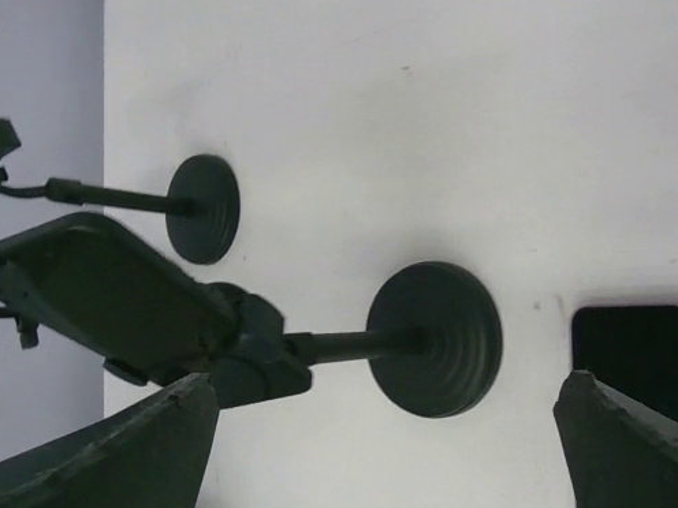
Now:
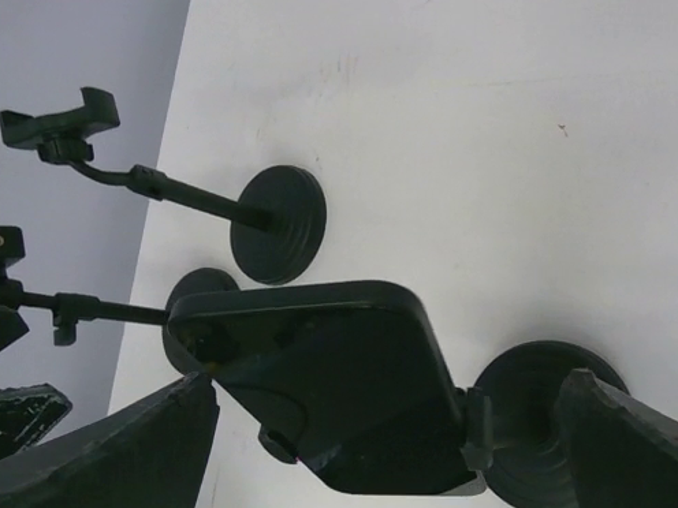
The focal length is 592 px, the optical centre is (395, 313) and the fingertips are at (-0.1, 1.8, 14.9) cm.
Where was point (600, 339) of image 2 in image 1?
[461, 251]
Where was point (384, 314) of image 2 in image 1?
[88, 235]
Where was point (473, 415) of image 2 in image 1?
[248, 316]
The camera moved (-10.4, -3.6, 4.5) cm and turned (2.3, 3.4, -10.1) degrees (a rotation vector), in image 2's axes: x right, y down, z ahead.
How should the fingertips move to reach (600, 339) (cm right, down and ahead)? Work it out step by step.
Match in image 1: (461, 251)
Lens distortion: small
Without the rotation = (461, 251) rotated by (-2.3, -3.4, 10.1) degrees = (433, 284)
Shift in x = 433 - 600 = -167 px
Pixels from centre = 433 - 395 = 38 px
Depth = (focal length * move right - pixels from centre * move ahead) / shift = (592 * (-10.4) - 38 * 4.5) / (-167) = (-6156.8 - 171) / (-167) = -6327.8 / (-167) = 37.9 cm
Right of the camera = (x - centre x) * depth / focal length = (600 - 395) * 37.9 / 592 = 13.1 cm
Down from the camera = (y - centre y) * depth / focal length = (339 - 313) * 37.9 / 592 = 1.7 cm
Offset = (right, down, depth) - fingertips = (13.1, 1.7, 37.9) - (-0.1, 1.8, 14.9) = (13.2, -0.1, 23.0) cm
If I closed now, would that point be between the fingertips? no
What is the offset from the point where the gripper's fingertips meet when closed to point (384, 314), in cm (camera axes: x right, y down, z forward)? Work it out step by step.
Match in image 1: (88, 235)
Lens distortion: small
Without the rotation = (88, 235) rotated by (-2.3, -3.4, 10.1) degrees = (61, 200)
Shift in x = 61 - 384 = -323 px
Pixels from centre = 61 - 395 = -334 px
Depth = (focal length * move right - pixels from centre * move ahead) / shift = (592 * (-10.4) - (-334) * 4.5) / (-323) = (-6156.8 - (-1503)) / (-323) = -4653.8 / (-323) = 14.4 cm
Right of the camera = (x - centre x) * depth / focal length = (384 - 395) * 14.4 / 592 = -0.3 cm
Down from the camera = (y - centre y) * depth / focal length = (314 - 313) * 14.4 / 592 = 0.0 cm
Offset = (right, down, depth) - fingertips = (-0.3, 0.0, 14.4) - (-0.1, 1.8, 14.9) = (-0.2, -1.8, -0.5) cm
If I closed now, would that point be between the fingertips? maybe
